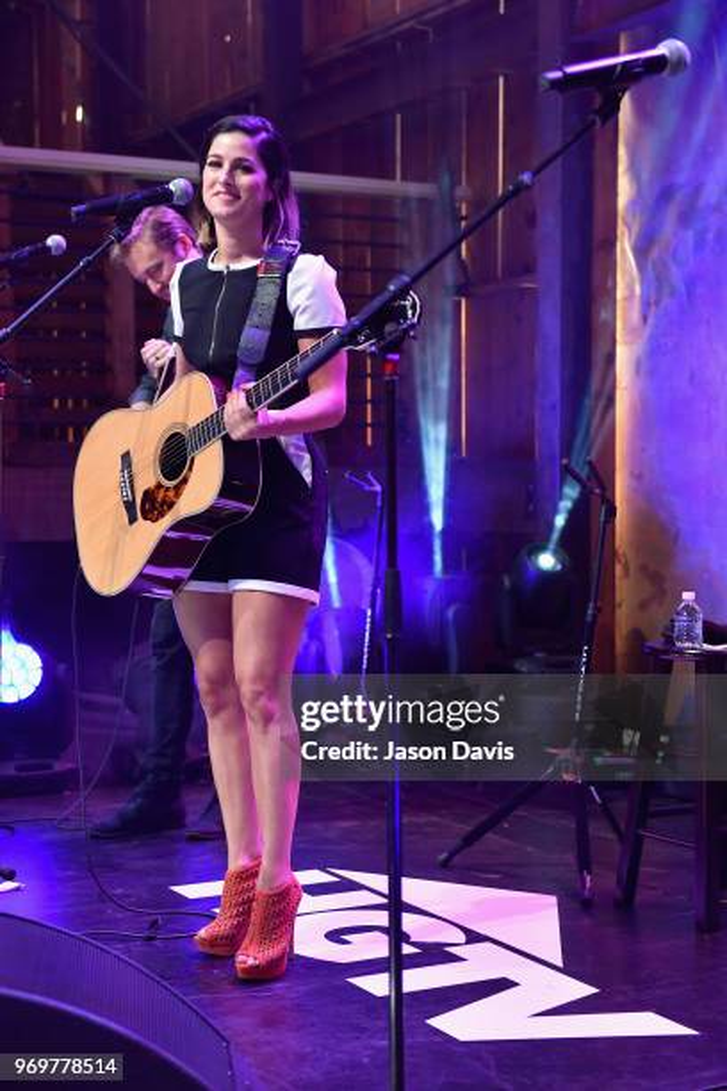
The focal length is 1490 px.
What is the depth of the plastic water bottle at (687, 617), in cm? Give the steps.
Edge pixels: (687, 590), (687, 650)
True size ≈ 15.8 cm
Apparent size = 650 - 590 = 60 px
Depth = focal length · true size / apparent size = 1490 · 15.8 / 60 = 392.4 cm
